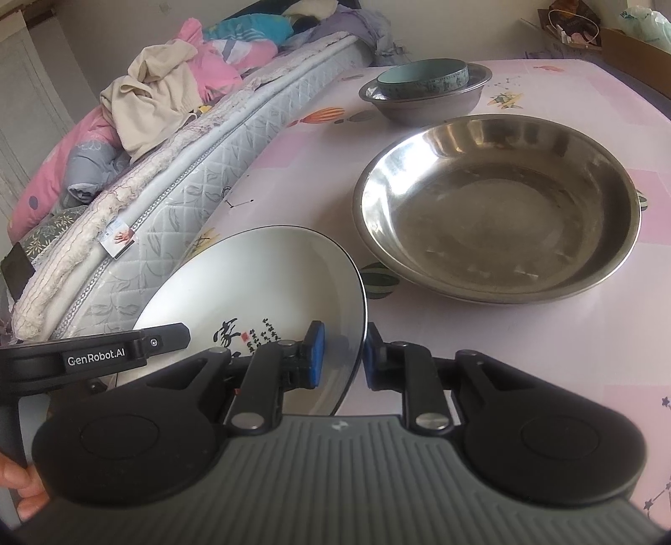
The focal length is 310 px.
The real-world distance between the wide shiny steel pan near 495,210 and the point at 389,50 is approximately 1566 mm.
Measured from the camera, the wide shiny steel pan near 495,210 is 208 mm away.
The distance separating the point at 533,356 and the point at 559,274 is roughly 54 mm.
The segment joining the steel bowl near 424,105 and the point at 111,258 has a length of 553 mm.
